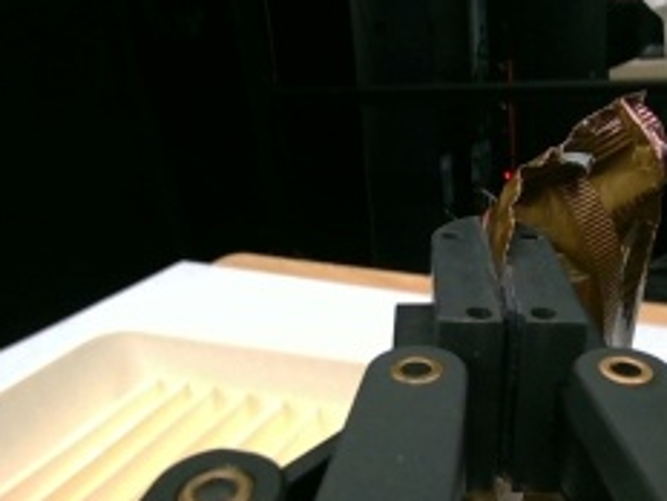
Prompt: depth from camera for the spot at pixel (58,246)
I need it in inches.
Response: 54.2

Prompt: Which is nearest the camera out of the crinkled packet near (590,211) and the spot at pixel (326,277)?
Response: crinkled packet near (590,211)

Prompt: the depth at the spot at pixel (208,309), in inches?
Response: 25.8

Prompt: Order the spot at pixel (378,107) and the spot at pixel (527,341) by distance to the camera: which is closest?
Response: spot at pixel (527,341)

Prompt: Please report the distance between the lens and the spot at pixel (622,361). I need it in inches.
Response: 2.7

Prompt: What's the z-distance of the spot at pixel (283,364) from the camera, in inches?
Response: 14.1

